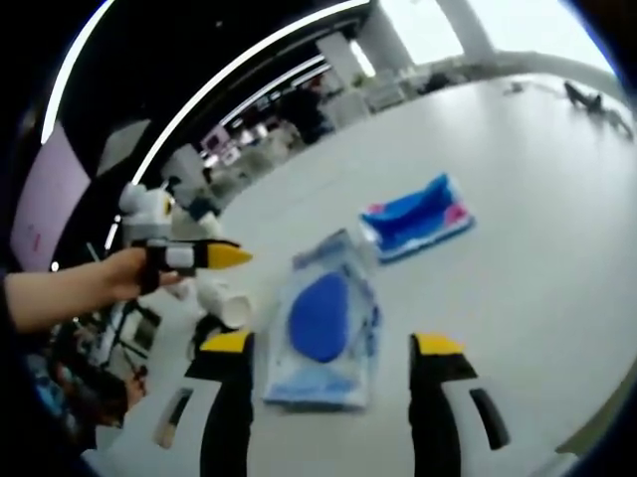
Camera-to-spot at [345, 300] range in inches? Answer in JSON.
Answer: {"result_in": 8.8}
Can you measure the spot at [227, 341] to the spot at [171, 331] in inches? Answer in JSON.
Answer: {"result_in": 21.2}
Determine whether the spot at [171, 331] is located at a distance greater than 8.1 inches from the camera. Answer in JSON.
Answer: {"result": true}
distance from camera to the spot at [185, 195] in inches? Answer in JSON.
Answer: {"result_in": 116.7}
